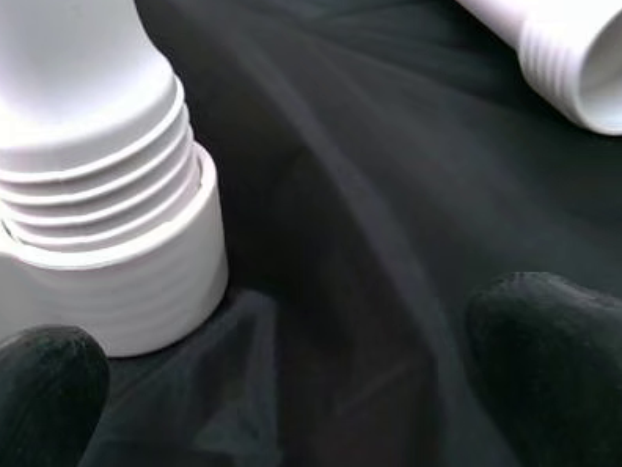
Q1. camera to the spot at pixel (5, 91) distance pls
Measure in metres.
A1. 0.119 metres or so.

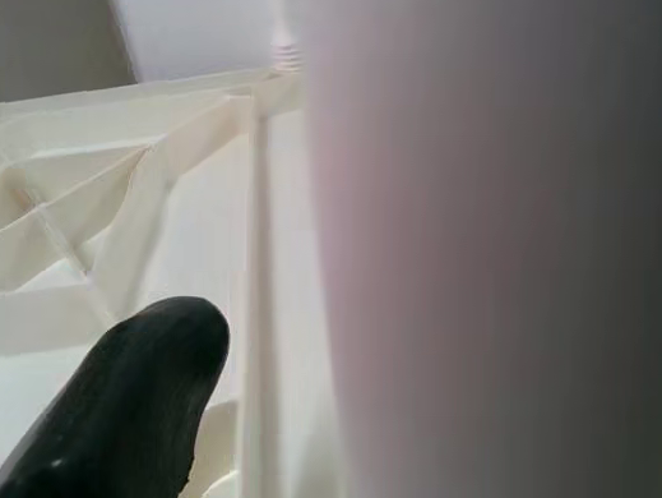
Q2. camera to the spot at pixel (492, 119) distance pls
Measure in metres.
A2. 0.089 metres or so.

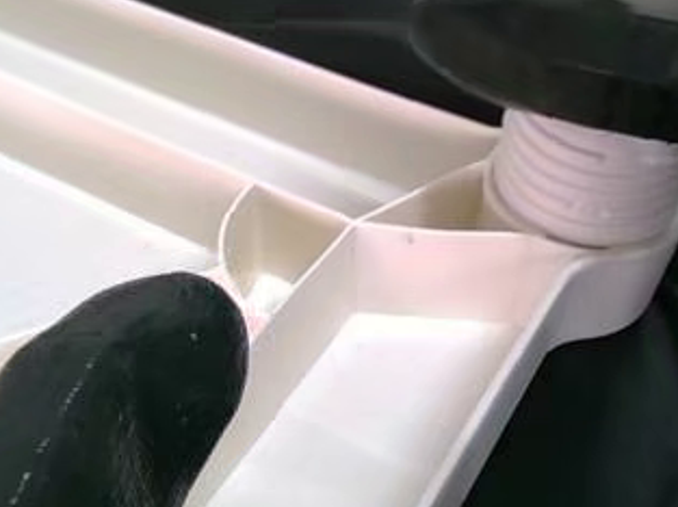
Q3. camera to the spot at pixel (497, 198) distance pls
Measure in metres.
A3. 0.227 metres or so.

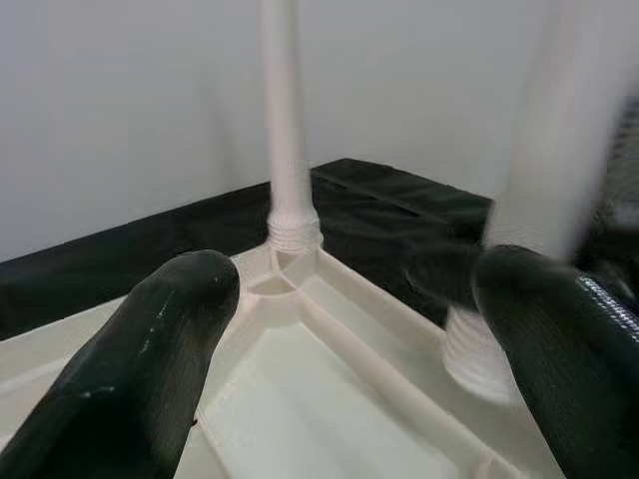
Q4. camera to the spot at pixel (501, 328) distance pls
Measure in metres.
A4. 0.087 metres or so.

